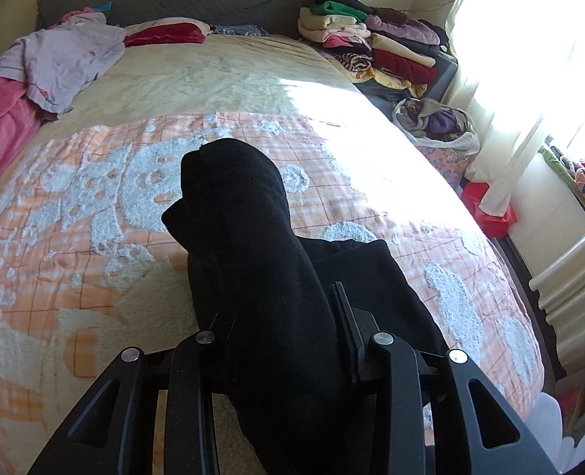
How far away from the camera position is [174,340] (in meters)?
0.21

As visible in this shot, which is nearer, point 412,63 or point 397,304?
point 397,304

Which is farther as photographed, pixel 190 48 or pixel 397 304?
pixel 190 48

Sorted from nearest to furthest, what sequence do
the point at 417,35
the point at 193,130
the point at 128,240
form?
the point at 128,240 → the point at 193,130 → the point at 417,35

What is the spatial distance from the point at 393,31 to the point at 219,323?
6.004ft

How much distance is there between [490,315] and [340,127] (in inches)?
20.30

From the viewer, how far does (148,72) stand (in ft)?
2.00

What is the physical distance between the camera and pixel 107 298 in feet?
0.71

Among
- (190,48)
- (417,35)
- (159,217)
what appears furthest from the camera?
(417,35)

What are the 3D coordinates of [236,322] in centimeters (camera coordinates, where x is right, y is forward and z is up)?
(-2.0, 8.8, -3.1)

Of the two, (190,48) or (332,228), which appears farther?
(190,48)

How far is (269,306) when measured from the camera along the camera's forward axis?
91mm

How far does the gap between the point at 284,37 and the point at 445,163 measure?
1284 millimetres

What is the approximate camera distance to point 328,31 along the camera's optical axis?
1117 mm

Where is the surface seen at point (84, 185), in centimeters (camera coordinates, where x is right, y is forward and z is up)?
(-32.6, 29.2, 7.8)

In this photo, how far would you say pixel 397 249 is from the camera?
35.6cm

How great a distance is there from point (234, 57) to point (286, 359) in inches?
41.90

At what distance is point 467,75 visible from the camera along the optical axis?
1163 millimetres

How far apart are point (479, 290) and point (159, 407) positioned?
46.7 centimetres

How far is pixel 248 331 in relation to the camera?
3.32 inches

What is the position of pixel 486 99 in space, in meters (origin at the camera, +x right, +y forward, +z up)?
(1.248, 1.082, 0.870)

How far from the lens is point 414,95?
4.533 feet

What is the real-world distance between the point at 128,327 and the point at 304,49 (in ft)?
4.79
